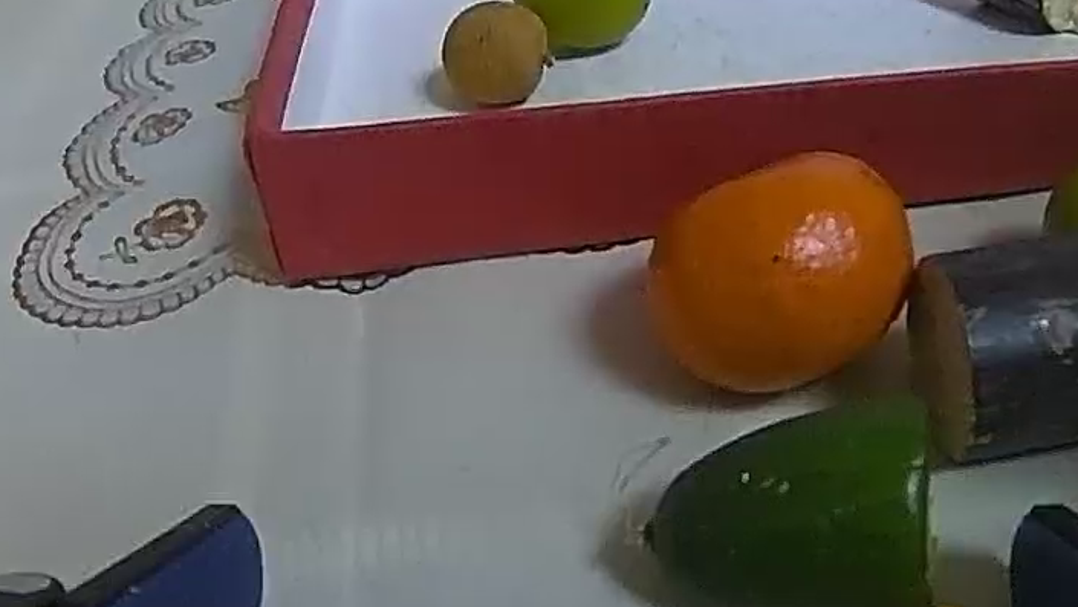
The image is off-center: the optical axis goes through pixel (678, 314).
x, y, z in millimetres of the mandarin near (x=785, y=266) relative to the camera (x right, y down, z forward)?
(22, 4, 175)
